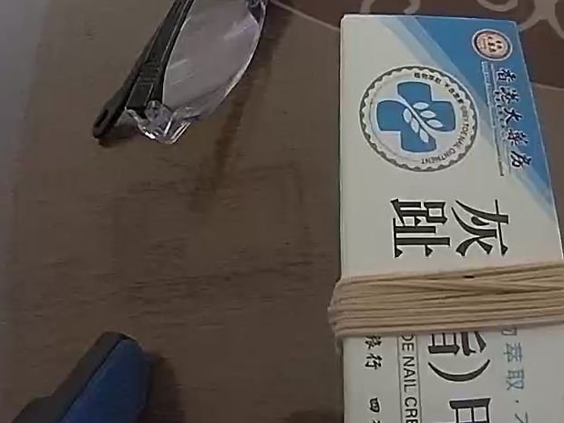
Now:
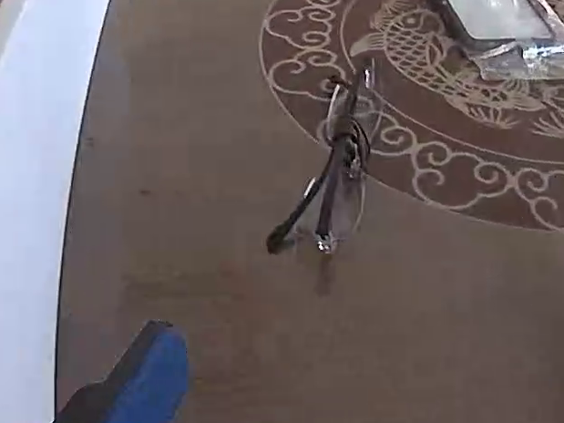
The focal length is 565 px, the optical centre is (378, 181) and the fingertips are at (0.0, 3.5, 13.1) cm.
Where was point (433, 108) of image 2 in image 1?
out of view
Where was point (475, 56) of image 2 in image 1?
out of view
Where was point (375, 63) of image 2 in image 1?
out of view
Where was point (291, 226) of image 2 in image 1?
[127, 96]
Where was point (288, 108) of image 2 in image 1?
out of view
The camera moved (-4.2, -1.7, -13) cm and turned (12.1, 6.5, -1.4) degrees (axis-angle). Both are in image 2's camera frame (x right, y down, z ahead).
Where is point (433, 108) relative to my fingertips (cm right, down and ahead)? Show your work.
In image 1: out of view, so can't triangulate
Depth by eye ≈ 33.8 cm
Right of the camera = (x − centre x) × depth ÷ focal length = (433 − 378) × 33.8 ÷ 565 = 3.3 cm
Down from the camera = (y − centre y) × depth ÷ focal length = (108 − 181) × 33.8 ÷ 565 = -4.4 cm
Offset = (right, down, depth) − fingertips = (3.3, -4.4, 33.8) − (0.0, 3.5, 13.1) = (3.3, -7.9, 20.7) cm
Would closing now pinch that exact spot? no
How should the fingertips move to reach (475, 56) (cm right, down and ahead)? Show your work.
In image 1: out of view, so can't triangulate
Depth by eye ≈ 36.3 cm
Right of the camera ≈ 6.4 cm
Down from the camera ≈ -8.3 cm
Offset = (right, down, depth) − fingertips = (6.4, -8.3, 36.3) − (0.0, 3.5, 13.1) = (6.4, -11.8, 23.2) cm
Would closing now pinch that exact spot? no
